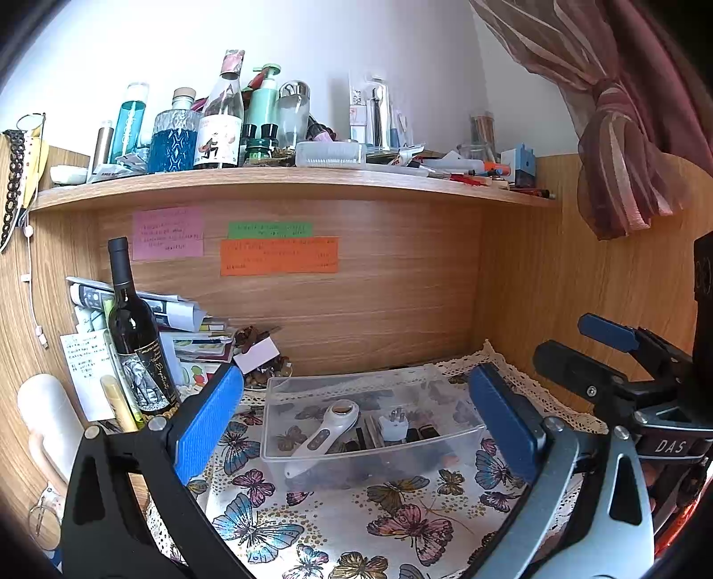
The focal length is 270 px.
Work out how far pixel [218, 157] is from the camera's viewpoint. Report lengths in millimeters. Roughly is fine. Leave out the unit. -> 227
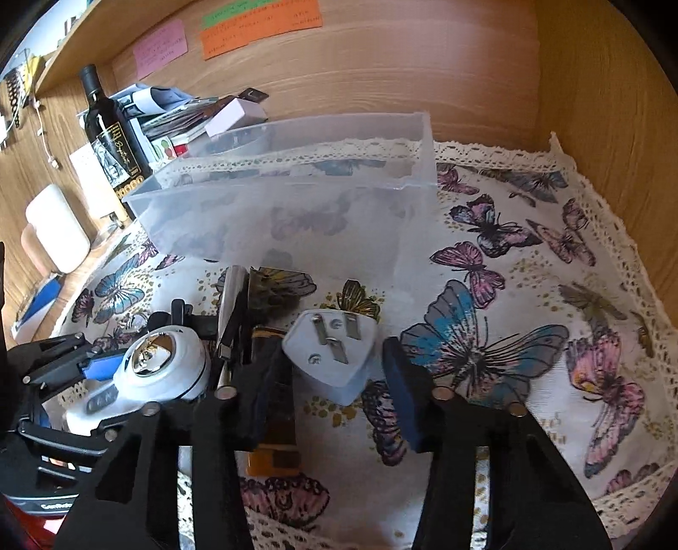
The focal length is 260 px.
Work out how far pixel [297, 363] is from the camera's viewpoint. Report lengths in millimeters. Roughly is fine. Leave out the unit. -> 105
